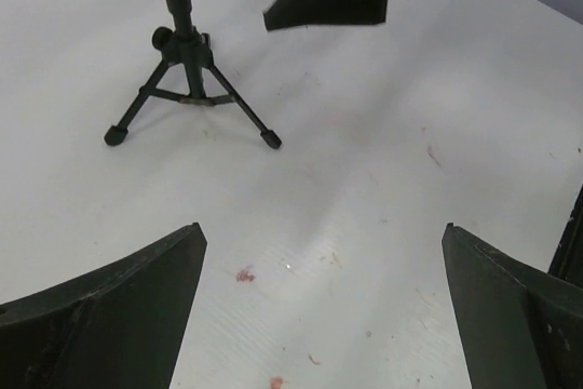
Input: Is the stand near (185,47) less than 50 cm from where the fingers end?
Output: yep
